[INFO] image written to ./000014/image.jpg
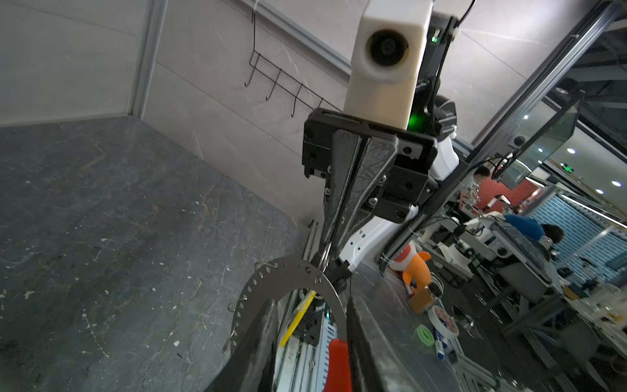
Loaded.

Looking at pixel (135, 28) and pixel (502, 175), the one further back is pixel (135, 28).
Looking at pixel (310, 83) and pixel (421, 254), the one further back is pixel (421, 254).
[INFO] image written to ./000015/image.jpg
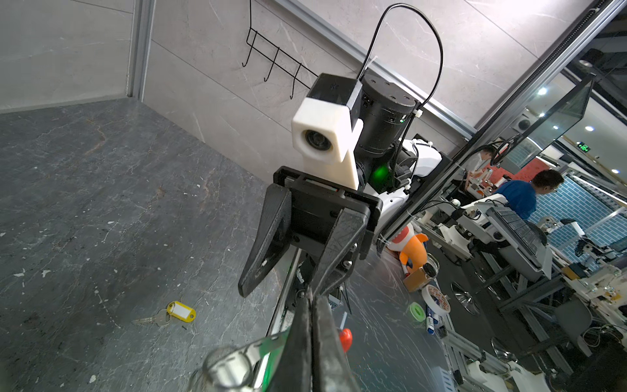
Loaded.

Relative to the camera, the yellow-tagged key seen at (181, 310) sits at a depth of 38.0 cm.
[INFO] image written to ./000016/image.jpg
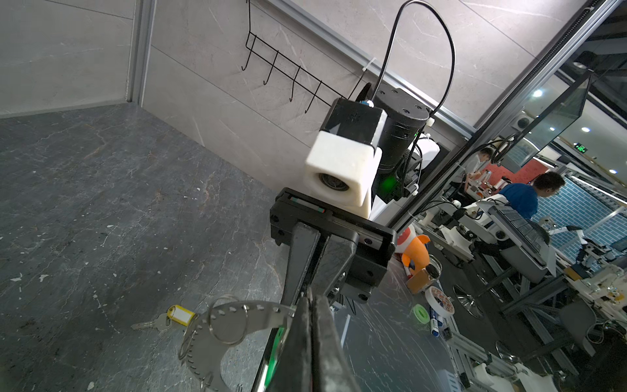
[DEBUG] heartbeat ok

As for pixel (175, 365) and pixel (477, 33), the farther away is pixel (477, 33).
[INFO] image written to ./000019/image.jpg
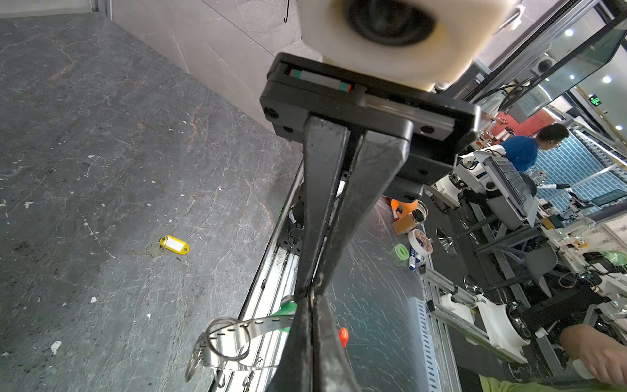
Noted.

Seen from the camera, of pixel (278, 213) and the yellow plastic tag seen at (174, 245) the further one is pixel (278, 213).
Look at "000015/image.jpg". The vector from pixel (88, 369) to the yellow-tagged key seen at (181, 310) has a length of 11.6 cm.
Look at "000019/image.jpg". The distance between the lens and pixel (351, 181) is 9.4 cm.
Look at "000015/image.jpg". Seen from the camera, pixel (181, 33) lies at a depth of 68.5 cm.
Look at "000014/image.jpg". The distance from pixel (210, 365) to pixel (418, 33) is 46.0 cm.
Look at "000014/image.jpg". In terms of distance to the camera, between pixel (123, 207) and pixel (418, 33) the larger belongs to pixel (123, 207).
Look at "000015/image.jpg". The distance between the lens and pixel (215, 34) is 66.8 cm.
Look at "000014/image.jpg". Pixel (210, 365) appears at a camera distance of 34.3 cm.
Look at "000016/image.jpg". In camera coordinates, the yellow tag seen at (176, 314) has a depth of 37.0 cm.
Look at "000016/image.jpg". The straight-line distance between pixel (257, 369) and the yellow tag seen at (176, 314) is 16.3 cm.
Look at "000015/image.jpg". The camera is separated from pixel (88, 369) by 28.7 cm.
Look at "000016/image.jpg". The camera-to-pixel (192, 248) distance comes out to 47.3 cm.
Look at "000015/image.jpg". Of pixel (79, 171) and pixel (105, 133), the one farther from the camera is pixel (105, 133).
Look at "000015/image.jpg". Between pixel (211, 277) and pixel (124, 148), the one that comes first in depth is pixel (211, 277).
